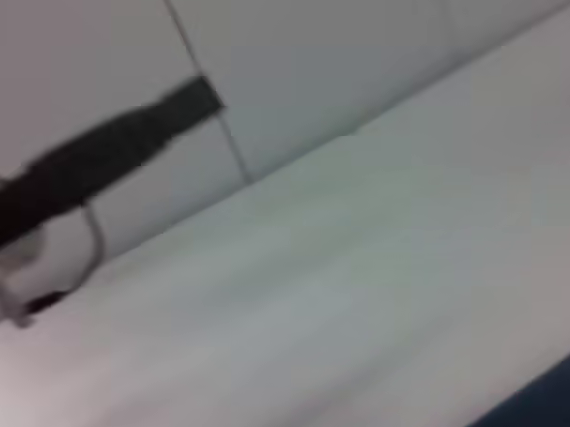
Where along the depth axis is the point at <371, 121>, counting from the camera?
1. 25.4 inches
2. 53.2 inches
1.
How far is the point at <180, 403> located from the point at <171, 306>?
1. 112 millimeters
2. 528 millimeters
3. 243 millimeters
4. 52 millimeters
1.
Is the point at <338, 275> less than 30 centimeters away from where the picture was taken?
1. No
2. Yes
1.
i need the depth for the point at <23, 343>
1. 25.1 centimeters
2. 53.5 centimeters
2.
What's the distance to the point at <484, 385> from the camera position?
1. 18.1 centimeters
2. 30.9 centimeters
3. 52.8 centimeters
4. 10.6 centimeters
2.
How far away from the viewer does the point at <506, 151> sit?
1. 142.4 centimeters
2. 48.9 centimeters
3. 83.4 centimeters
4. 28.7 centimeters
2.
